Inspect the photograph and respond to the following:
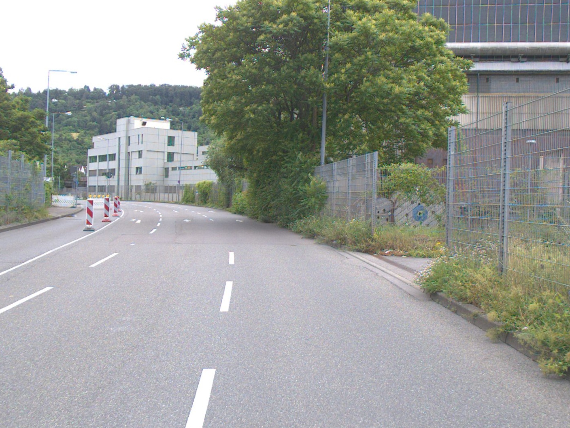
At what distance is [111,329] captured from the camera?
25.7 ft

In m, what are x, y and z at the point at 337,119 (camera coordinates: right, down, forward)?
(2.27, -3.86, 27.97)

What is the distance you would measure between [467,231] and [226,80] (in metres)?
22.9

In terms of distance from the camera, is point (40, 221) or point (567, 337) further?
point (40, 221)

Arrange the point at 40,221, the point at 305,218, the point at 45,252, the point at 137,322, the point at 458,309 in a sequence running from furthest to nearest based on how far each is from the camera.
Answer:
the point at 40,221 > the point at 305,218 > the point at 45,252 > the point at 458,309 > the point at 137,322

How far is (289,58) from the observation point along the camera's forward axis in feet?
101

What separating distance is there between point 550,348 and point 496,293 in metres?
1.86

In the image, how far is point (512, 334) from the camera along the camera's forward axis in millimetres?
7004

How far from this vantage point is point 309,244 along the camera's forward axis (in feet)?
71.1

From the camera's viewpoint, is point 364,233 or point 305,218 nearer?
point 364,233

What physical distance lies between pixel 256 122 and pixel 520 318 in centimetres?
2188

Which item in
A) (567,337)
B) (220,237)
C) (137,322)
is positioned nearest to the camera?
(567,337)

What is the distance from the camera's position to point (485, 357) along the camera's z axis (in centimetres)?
652

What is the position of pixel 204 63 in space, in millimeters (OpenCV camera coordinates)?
(-3640, -6525, 29555)

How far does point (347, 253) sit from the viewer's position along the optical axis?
59.3 feet

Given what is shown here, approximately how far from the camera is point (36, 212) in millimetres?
34683

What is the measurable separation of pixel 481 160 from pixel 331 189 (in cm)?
1486

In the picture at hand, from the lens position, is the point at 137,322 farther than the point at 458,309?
No

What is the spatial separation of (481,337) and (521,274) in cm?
128

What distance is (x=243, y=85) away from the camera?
27982 millimetres

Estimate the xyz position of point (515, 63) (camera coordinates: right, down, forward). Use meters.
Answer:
(24.96, -15.47, 70.16)

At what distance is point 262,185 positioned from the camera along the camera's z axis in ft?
130

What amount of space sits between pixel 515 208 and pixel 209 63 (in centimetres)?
2291
